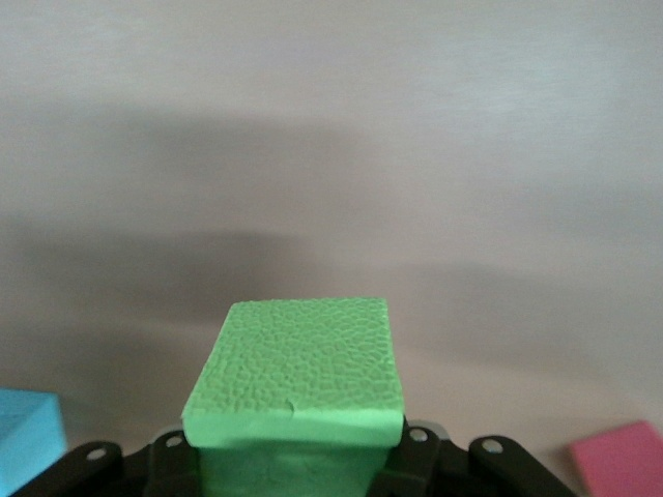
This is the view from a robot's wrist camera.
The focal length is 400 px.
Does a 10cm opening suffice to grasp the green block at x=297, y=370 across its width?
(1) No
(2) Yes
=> 2
